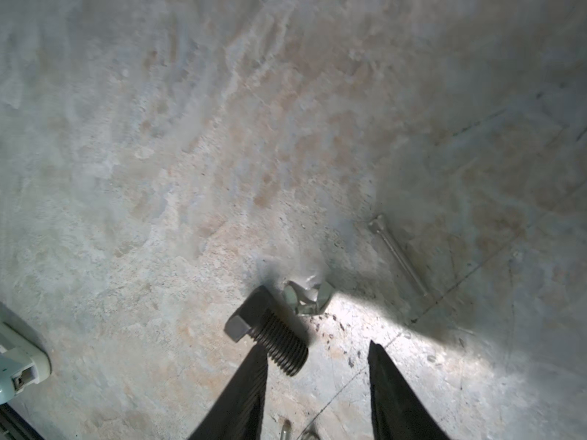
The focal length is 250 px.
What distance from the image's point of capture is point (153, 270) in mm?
173

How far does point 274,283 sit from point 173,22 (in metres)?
0.137

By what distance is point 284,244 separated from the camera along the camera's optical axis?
0.412 ft

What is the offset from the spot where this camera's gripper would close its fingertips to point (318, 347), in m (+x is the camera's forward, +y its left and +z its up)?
(0.032, -0.006, -0.012)

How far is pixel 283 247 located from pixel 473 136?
3.57 inches

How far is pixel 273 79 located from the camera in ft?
0.371

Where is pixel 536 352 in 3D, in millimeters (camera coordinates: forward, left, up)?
(87, -91, -46)

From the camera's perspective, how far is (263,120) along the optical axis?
11.9 centimetres

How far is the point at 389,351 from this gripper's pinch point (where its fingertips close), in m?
0.041

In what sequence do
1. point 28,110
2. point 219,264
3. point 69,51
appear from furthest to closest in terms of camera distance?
1. point 28,110
2. point 69,51
3. point 219,264

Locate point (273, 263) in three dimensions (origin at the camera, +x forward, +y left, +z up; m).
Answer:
(0.130, 0.010, -0.021)

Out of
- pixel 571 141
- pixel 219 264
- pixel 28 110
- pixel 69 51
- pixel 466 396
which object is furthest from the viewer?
pixel 28 110

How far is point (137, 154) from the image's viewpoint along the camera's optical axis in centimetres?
16.0

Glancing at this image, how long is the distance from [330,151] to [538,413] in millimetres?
126

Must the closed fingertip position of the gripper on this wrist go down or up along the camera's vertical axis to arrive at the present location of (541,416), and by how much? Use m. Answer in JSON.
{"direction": "down", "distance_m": 0.021}

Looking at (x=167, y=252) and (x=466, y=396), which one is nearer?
(x=466, y=396)

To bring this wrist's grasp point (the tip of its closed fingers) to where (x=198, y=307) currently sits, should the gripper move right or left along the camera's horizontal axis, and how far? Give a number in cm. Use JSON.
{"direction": "left", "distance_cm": 6.6}

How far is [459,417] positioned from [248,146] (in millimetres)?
149

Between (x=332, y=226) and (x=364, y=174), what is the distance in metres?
0.026

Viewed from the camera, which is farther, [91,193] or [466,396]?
[91,193]

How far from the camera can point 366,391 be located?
0.120 m

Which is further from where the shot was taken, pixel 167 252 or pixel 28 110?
pixel 28 110

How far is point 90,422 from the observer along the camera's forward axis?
0.253 m

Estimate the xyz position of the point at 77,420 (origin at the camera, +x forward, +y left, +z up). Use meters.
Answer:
(0.264, 0.215, -0.187)

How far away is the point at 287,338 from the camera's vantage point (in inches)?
4.79

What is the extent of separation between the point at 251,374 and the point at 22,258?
301 millimetres

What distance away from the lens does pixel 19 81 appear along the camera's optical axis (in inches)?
7.97
